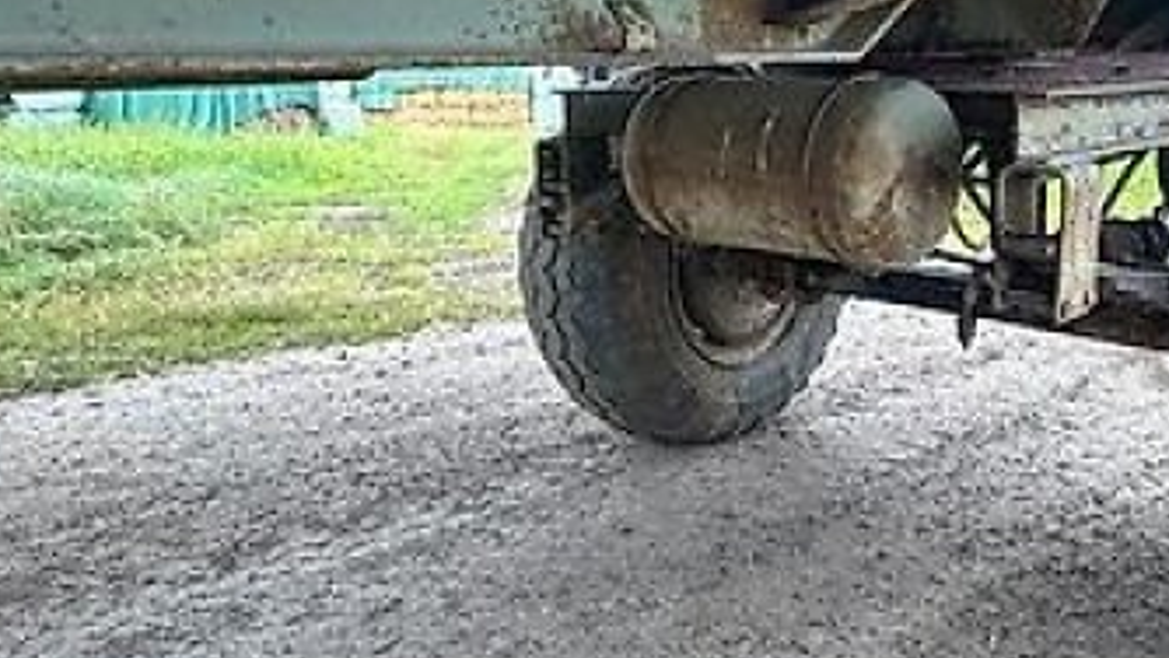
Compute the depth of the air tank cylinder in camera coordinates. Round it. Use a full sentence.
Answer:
The distance from the camera to the air tank cylinder comes out to 252 centimeters.
